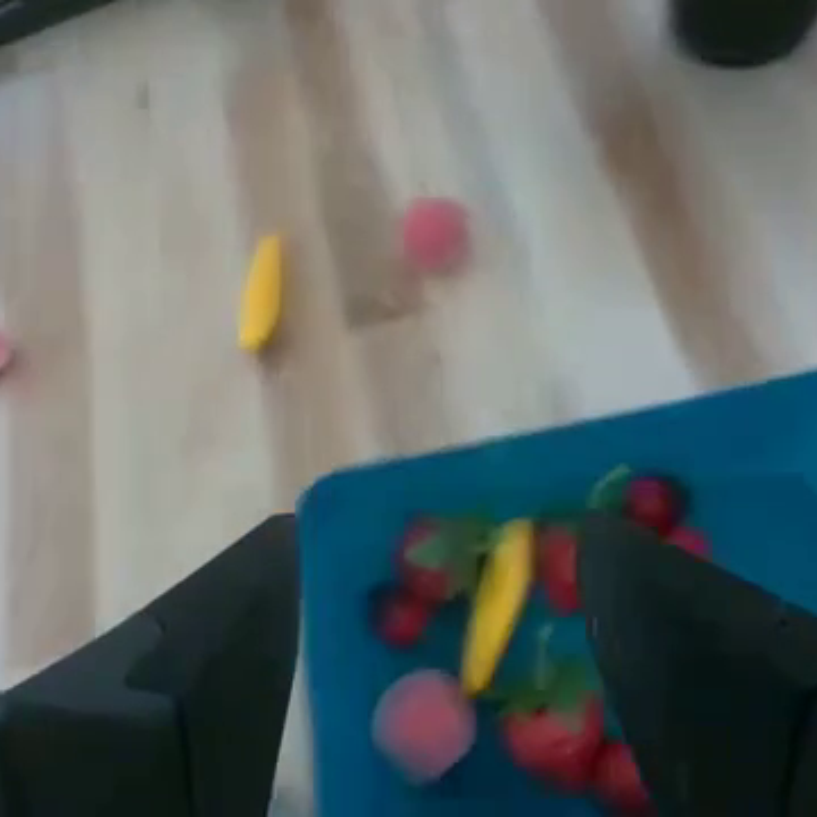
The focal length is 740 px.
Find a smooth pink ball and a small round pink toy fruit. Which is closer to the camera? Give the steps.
Smooth pink ball: pixel (436, 219), depth ≈ 31.9 cm
Small round pink toy fruit: pixel (425, 713), depth ≈ 24.2 cm
Depths: 24.2 < 31.9
Closer: small round pink toy fruit
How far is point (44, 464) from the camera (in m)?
0.353
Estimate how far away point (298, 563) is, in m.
0.094
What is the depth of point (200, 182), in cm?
39.6
